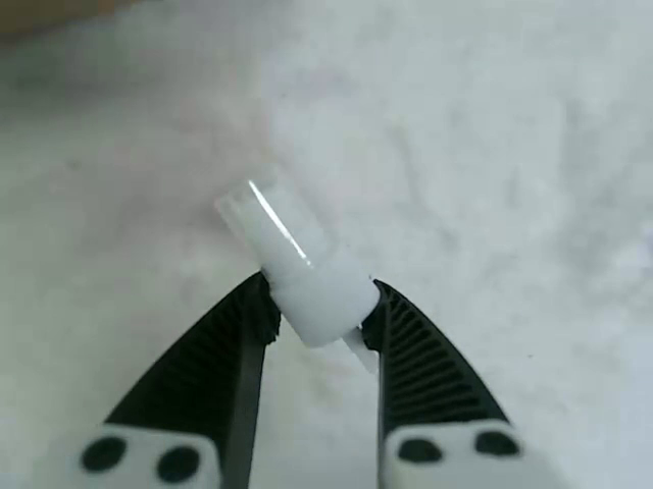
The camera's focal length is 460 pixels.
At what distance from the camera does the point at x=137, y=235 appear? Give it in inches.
Somewhere near 5.8 in.
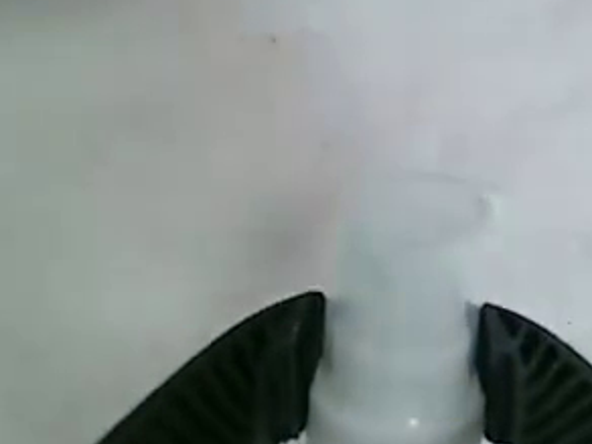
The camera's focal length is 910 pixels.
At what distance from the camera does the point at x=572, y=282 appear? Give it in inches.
Somewhere near 5.9 in.
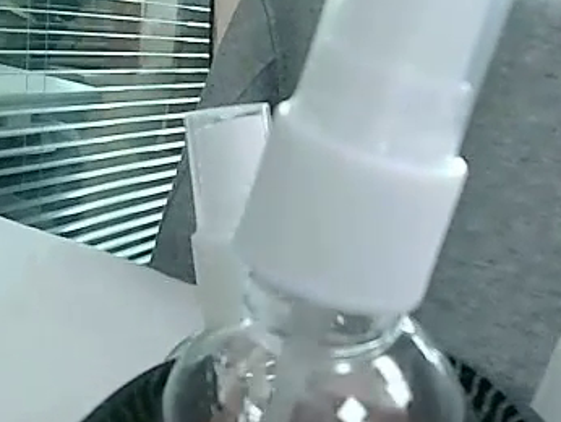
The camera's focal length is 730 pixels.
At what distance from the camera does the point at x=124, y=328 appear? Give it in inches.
Somewhere near 14.4 in.
